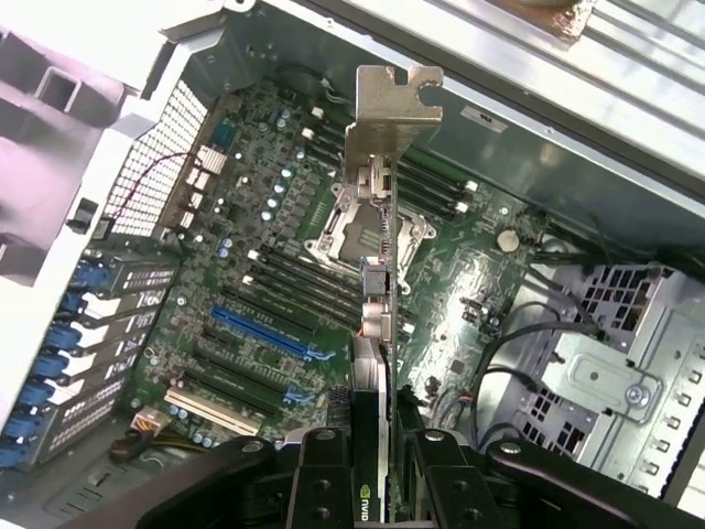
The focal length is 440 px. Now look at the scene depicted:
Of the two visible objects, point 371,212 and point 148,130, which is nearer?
point 148,130

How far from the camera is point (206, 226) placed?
38.0cm

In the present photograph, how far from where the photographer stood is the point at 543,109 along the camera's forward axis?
24.2cm

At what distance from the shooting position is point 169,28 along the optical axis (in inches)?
9.37

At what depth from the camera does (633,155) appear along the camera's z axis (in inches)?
9.67

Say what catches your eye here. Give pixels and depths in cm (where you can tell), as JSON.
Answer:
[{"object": "gpu", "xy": [375, 220]}, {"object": "motherboard", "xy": [263, 276], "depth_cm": 38.3}]

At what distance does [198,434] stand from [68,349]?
5.94 inches

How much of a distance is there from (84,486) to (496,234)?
37.4 centimetres

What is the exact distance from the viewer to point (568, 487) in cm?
8.5

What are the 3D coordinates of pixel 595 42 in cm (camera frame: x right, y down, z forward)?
(23.9, -22.3, 42.0)

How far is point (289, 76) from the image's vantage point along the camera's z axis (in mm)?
356

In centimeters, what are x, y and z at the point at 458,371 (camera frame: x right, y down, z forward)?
(9.7, 9.3, 39.4)

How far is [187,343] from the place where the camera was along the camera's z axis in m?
0.386

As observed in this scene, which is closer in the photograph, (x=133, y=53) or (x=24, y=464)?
(x=24, y=464)

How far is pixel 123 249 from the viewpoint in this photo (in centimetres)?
30.3

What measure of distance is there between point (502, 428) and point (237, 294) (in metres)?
0.269

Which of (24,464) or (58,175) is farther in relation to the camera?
(58,175)

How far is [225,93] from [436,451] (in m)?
0.319
